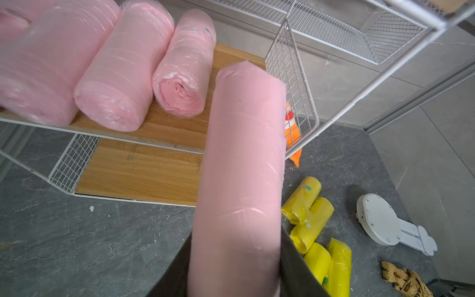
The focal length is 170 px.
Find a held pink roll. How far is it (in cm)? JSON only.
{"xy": [241, 167], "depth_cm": 7.3}
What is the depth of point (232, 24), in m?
0.419
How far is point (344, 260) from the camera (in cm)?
38.2
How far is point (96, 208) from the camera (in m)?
0.322
